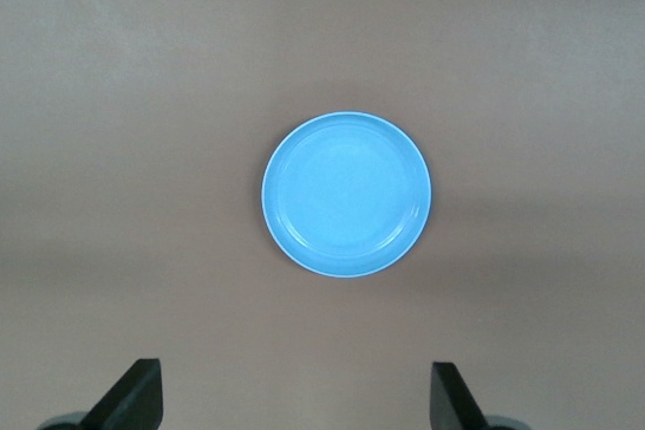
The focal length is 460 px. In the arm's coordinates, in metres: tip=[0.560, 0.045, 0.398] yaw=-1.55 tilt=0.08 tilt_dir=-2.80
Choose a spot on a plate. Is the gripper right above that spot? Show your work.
Plate: at (345, 180)
Where the gripper would land: (310, 191)
Error right in the image ≈ 0.042 m
Error up in the image ≈ 0.013 m
Image right, in the arm's axes = (cos(yaw), sin(yaw)) = (cos(-1.55), sin(-1.55)) = (0.021, -1.000)
Image up, in the arm's axes = (-sin(yaw), cos(yaw)) = (1.000, 0.021)
Move = error right · image right + error up · image up = 0.042 · (0.021, -1.000) + 0.013 · (1.000, 0.021) = (0.014, -0.042) m
New position = tip + move = (0.560, 0.045) + (0.014, -0.042) = (0.574, 0.003) m
Length of the move = √(0.014² + (-0.042)²) = 0.044 m
Lined up (within 0.02 m)? 0.044 ≥ 0.02, so no
